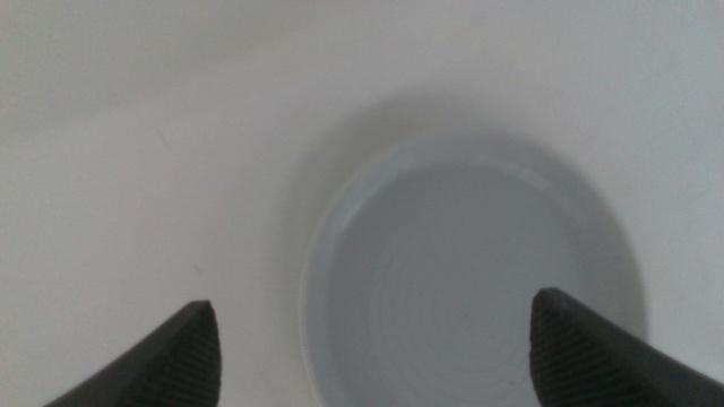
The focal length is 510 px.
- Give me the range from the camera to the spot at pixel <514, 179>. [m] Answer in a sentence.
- In this image, the depth of the spot at pixel <514, 179> is roughly 0.306 metres.
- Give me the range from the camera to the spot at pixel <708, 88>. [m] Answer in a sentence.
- In this image, the depth of the spot at pixel <708, 88> is roughly 0.374 metres.
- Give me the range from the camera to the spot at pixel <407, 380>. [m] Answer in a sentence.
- In this image, the depth of the spot at pixel <407, 380> is roughly 0.254 metres.
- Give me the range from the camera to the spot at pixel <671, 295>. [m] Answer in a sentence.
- In this image, the depth of the spot at pixel <671, 295> is roughly 0.311 metres.
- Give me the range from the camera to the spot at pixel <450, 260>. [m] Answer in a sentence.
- In this image, the depth of the spot at pixel <450, 260> is roughly 0.277 metres.
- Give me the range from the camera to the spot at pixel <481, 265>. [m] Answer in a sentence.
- In this image, the depth of the spot at pixel <481, 265> is roughly 0.282 metres.
